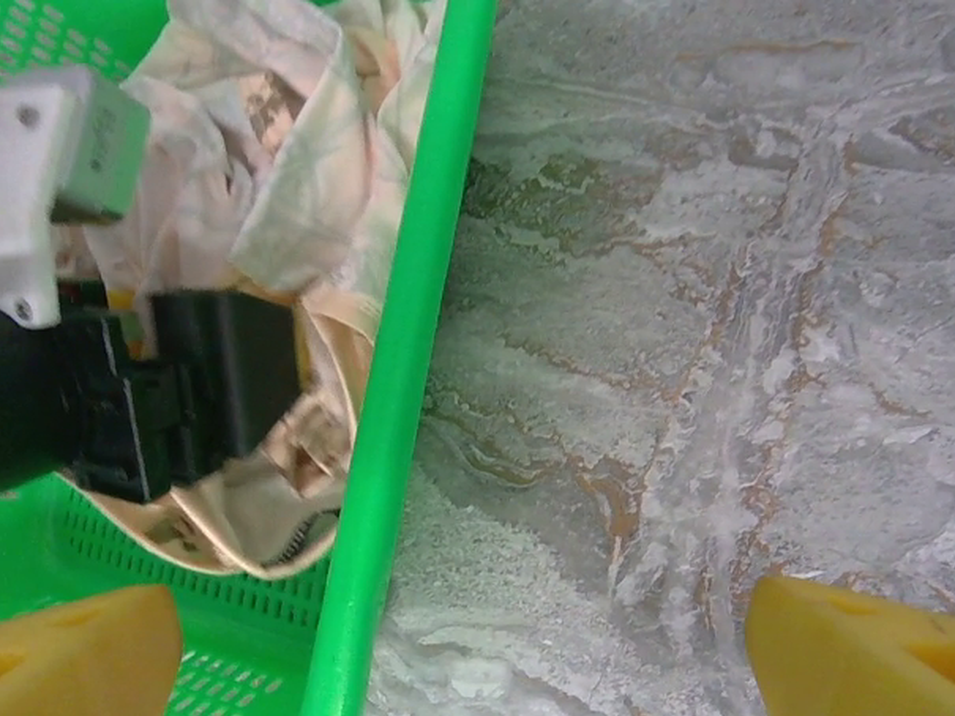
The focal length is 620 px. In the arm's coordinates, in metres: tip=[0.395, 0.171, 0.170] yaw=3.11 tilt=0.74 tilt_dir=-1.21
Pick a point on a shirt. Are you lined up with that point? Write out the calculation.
Shirt: pixel (289, 142)
Where the gripper would land if it went straight down: (595, 556)
Error right in the picture ~ -0.096 m
Error up in the picture ~ 0.156 m
Picture right, in the arm's axes = (cos(yaw), sin(yaw)) = (cos(3.11), sin(3.11)) = (-1.000, 0.032)
Picture up, in the arm's axes = (-sin(yaw), cos(yaw)) = (-0.032, -1.000)
Move = error right * picture right + error up * picture up = -0.096 * (-1.000, 0.032) + 0.156 * (-0.032, -1.000) = (0.091, -0.159) m
Goal = tip + move = (0.395, 0.171) + (0.091, -0.159) = (0.486, 0.012) m
Length of the move = sqrt(0.091**2 + (-0.159)**2) = 0.183 m
Lined up (within 0.02 m)? 0.183 >= 0.02, so no
